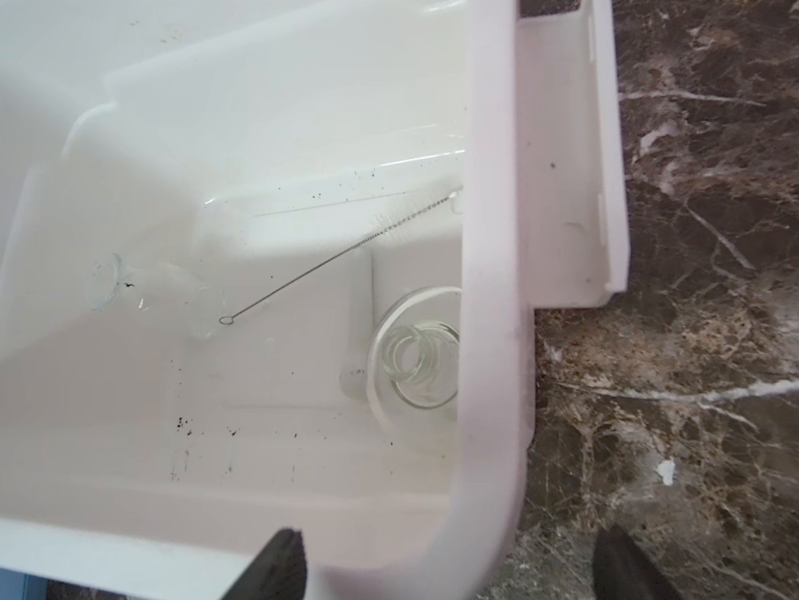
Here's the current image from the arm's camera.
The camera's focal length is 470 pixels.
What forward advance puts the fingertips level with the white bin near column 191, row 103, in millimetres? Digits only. 251
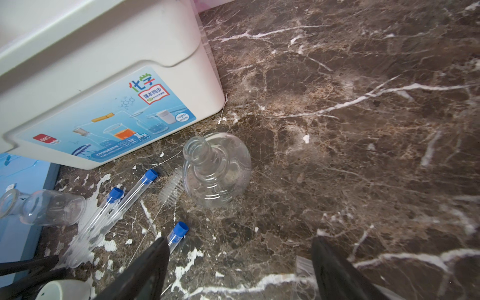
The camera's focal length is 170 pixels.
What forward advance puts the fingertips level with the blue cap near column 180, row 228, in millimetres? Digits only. 79
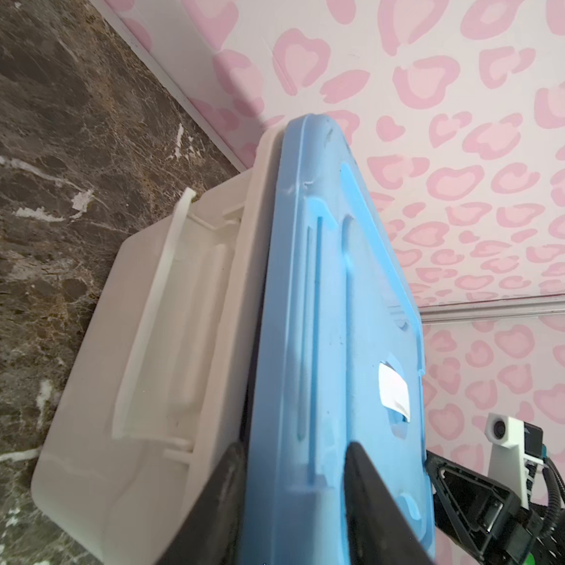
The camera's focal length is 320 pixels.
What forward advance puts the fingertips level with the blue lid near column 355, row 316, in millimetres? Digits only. 83
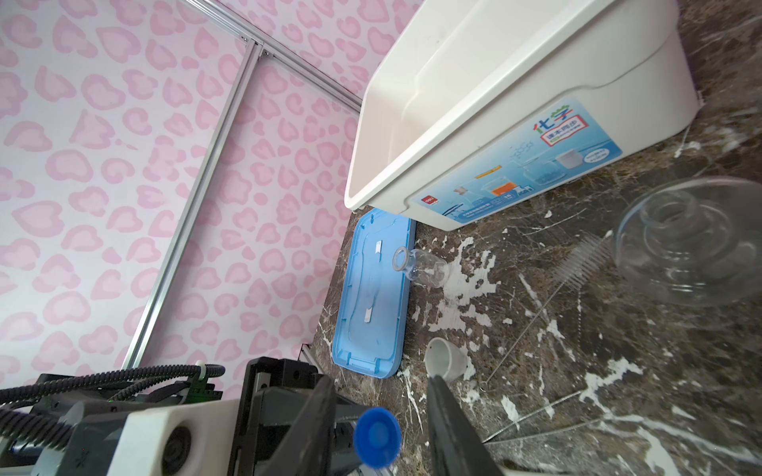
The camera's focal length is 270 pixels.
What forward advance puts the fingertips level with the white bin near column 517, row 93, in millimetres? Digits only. 150
